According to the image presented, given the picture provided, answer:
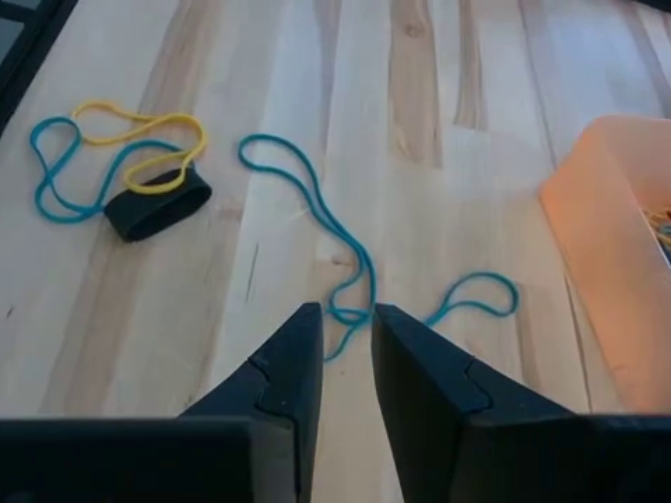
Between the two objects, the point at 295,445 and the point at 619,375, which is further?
the point at 619,375

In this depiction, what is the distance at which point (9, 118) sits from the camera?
0.816 ft

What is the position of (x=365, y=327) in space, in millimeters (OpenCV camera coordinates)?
(16, 43, 257)

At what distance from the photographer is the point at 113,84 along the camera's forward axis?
281mm

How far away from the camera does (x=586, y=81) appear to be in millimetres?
440

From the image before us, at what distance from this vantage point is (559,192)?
32.7 cm

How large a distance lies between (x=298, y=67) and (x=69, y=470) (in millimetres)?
339

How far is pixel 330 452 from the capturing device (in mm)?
222

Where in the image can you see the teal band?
(369, 266)

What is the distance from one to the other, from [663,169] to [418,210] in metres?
0.218

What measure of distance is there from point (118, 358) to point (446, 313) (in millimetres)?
183

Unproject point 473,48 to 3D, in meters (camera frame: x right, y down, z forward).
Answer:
(0.123, -0.182, 0.413)

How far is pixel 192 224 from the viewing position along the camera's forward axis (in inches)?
10.02

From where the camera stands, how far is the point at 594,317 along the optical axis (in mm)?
306

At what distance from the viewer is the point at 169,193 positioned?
0.238 m

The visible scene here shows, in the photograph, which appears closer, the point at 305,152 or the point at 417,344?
the point at 417,344

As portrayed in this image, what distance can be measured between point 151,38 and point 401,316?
29.9 cm

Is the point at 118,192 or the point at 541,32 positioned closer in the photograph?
the point at 118,192
